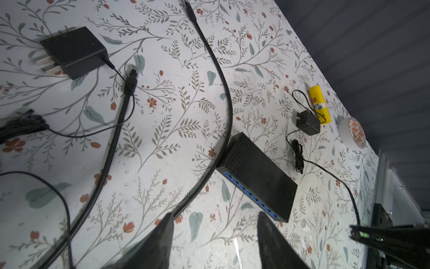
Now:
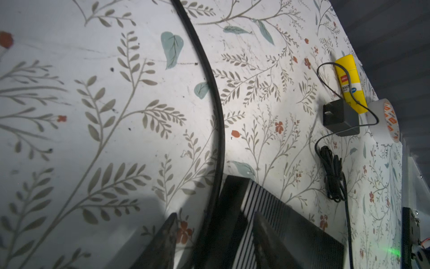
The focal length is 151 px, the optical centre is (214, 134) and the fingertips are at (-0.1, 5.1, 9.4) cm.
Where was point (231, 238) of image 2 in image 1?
[231, 155]
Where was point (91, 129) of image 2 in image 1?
[182, 104]
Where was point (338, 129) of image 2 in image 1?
[303, 127]
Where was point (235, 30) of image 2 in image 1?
[241, 70]
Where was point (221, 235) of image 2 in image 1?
[228, 153]
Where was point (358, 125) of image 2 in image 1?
[319, 127]
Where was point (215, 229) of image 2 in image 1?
[225, 153]
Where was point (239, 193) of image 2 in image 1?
[237, 138]
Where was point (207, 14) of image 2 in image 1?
[227, 63]
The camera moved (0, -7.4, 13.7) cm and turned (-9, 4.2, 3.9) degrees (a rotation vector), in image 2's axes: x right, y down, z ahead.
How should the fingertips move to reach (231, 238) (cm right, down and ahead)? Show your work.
In image 1: (231, 155)
Lens distortion: small
Without the rotation = (231, 155) rotated by (9, -4.2, -3.9) degrees = (220, 130)
Shift in y = 130 - 238 = -108 px
Pixels from centre = 130 - 134 = -4 px
Depth = (focal length × move down - pixels from centre × move ahead) / shift = (151 × (-7.4) - (-4) × 13.7) / (-108) = (-1117.4 - (-54.8)) / (-108) = -1062.6 / (-108) = 9.8 cm
Right of the camera ≈ 1.1 cm
Down from the camera ≈ 6.3 cm
From the fingertips = (right, down, depth) - fingertips = (1.1, 6.3, 9.8) - (-0.1, 5.1, 9.4) = (1.2, 1.2, 0.4) cm
Between the fingers? maybe
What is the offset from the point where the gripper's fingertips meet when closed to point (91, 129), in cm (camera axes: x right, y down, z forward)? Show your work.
In image 1: (182, 104)
Lens distortion: small
Without the rotation = (182, 104) rotated by (9, -4.2, -3.9) degrees = (166, 80)
Shift in x = 166 - 91 = 75 px
Pixels from centre = 166 - 214 = -48 px
Depth = (focal length × move right - pixels from centre × move ahead) / shift = (151 × 0 - (-48) × 13.7) / 75 = (0 - (-657.6)) / 75 = 657.6 / 75 = 8.8 cm
Right of the camera = (x - centre x) × depth / focal length = (91 - 214) × 8.8 / 151 = -7.2 cm
Down from the camera = (y - centre y) × depth / focal length = (129 - 134) × 8.8 / 151 = -0.3 cm
From the fingertips = (right, down, depth) - fingertips = (-7.2, -0.3, 8.8) - (-0.1, 5.1, 9.4) = (-7.1, -5.4, -0.6) cm
Between the fingers? no
